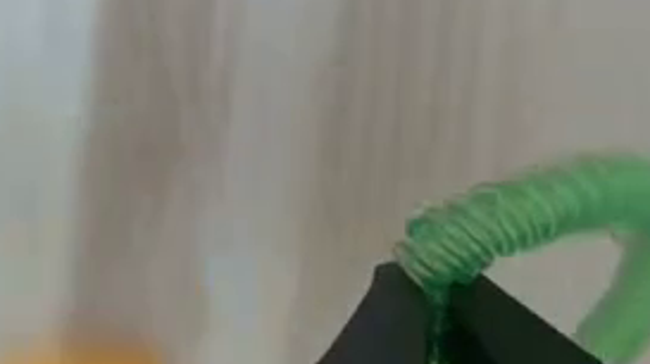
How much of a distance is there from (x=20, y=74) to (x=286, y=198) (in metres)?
0.06

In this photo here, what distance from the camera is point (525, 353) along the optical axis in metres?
0.08

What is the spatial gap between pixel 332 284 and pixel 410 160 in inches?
1.24

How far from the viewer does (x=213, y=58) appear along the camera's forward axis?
0.15m

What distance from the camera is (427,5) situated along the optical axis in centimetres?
15.7

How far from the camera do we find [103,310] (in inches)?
6.32

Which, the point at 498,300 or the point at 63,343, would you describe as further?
the point at 63,343

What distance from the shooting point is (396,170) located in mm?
164

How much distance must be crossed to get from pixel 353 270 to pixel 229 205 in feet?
0.10

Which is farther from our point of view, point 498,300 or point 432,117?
point 432,117

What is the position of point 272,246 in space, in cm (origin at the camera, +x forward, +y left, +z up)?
(16.3, 1.1, -1.3)

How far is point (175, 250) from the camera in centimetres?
16.0

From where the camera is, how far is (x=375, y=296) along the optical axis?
9.4cm

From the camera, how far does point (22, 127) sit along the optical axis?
15.0cm

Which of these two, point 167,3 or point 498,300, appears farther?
point 167,3

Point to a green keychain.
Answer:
[586, 210]

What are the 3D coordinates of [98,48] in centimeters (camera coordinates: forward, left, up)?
(14.9, 4.3, 2.6)
